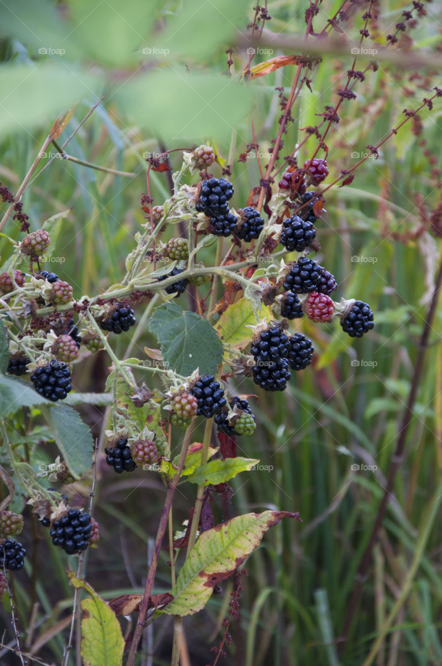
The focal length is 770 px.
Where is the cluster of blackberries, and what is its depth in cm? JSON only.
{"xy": [271, 359], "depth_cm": 34.6}
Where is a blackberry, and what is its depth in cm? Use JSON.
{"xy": [72, 532], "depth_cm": 33.9}
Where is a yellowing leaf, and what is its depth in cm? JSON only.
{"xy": [218, 558], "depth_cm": 36.5}
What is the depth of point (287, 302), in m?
0.352
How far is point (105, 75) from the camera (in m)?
0.175
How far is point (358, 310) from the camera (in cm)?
36.5
